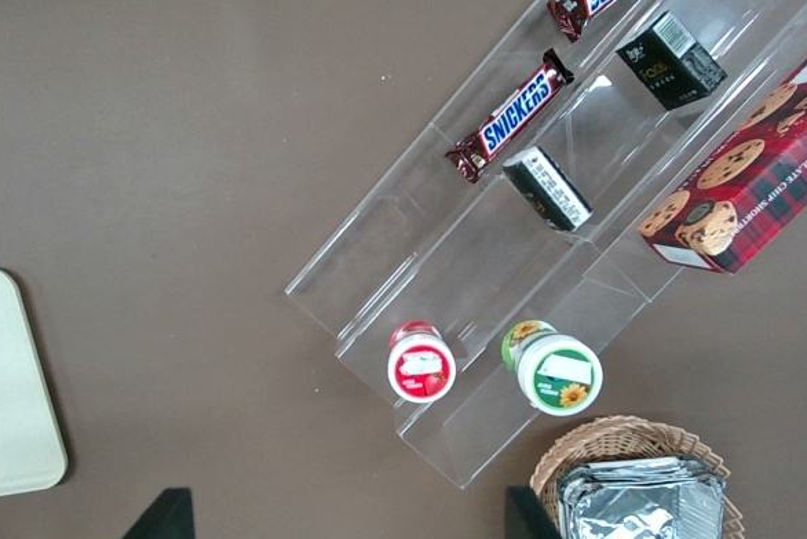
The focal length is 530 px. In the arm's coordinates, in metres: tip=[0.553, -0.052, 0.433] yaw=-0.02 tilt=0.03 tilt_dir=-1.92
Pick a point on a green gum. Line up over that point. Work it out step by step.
Green gum: at (557, 372)
Spot straight below the gripper: (380, 306)
Offset right in the image ≈ 0.124 m
Offset up in the image ≈ -0.027 m
Image right, in the arm's axes = (cos(yaw), sin(yaw)) = (cos(-0.02), sin(-0.02)) = (1.000, -0.020)
Image up, in the arm's axes = (-sin(yaw), cos(yaw)) = (0.020, 1.000)
Move = offset right × image right + offset up × image up = 0.124 × (1.000, -0.020) + (-0.027) × (0.020, 1.000) = (0.123, -0.029) m
Goal = tip + move = (0.553, -0.052) + (0.123, -0.029) = (0.676, -0.081) m
Distance to move = √(0.123² + (-0.029)²) = 0.126 m
Lined up to begin with (within 0.02 m)? 0.126 ≥ 0.02, so no
